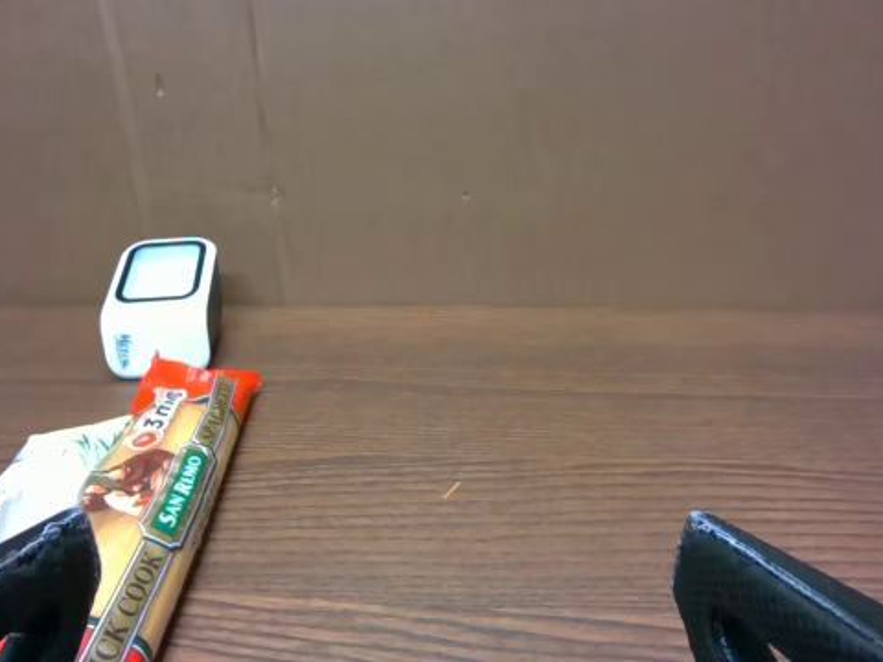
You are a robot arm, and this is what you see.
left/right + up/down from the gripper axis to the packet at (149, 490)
Move 0.131 m left and 0.148 m down.
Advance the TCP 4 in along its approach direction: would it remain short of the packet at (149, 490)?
yes
